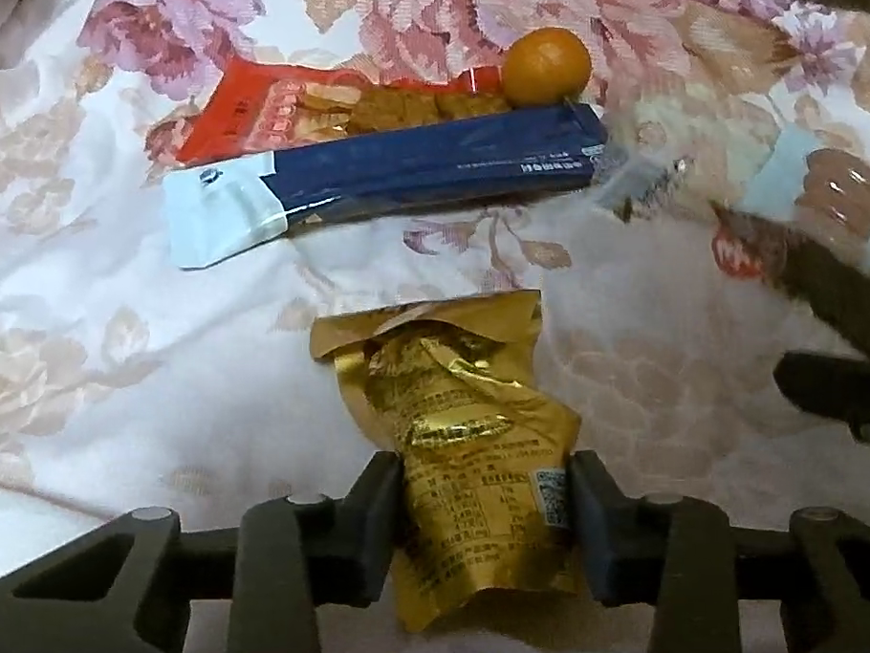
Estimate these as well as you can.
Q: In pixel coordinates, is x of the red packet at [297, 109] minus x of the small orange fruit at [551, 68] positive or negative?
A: Negative
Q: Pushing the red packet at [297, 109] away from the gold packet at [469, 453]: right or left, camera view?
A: Left
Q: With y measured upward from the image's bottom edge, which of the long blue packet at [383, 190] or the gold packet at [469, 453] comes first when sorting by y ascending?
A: The gold packet
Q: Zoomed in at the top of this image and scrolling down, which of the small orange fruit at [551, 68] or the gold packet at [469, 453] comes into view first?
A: The small orange fruit
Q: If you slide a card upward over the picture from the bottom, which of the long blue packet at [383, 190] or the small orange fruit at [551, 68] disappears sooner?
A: The long blue packet
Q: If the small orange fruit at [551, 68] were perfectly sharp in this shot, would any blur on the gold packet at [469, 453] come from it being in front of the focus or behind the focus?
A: In front of the focus
